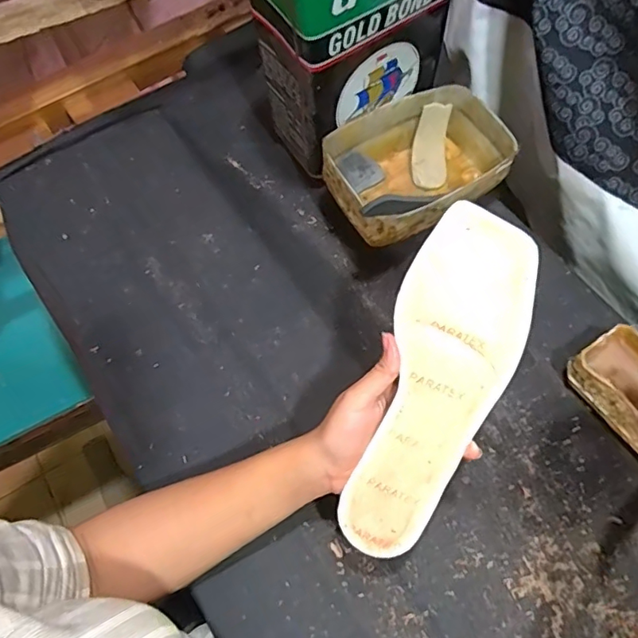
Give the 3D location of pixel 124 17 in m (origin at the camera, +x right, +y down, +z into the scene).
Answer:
(-0.342, -0.530, 0.926)

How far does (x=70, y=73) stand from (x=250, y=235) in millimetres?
325

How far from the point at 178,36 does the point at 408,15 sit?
0.35 m

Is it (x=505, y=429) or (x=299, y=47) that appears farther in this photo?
(x=505, y=429)

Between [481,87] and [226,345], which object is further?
[481,87]

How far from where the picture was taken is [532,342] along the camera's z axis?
0.51m

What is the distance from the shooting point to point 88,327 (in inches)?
20.71

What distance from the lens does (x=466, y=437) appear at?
0.36 metres

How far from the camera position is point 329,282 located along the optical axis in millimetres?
569

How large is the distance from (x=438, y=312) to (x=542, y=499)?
0.23 m

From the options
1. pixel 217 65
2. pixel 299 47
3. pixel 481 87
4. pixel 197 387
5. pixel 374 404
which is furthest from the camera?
pixel 481 87

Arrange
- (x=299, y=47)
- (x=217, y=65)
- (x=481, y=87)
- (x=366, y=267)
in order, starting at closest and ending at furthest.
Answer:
(x=299, y=47) < (x=366, y=267) < (x=217, y=65) < (x=481, y=87)

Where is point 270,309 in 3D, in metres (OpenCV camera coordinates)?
(-0.048, -0.009, 0.529)

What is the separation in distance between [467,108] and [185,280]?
349 millimetres

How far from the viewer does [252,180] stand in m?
0.64

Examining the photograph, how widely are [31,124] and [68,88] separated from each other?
6.3cm

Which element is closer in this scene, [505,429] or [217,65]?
[505,429]

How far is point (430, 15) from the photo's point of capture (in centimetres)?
47.5

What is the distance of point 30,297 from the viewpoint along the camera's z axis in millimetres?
826

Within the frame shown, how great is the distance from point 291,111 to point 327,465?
1.186 ft

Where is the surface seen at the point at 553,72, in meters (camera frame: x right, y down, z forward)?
(0.269, -0.283, 0.604)

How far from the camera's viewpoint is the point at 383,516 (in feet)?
1.23

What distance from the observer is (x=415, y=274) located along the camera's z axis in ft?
1.19
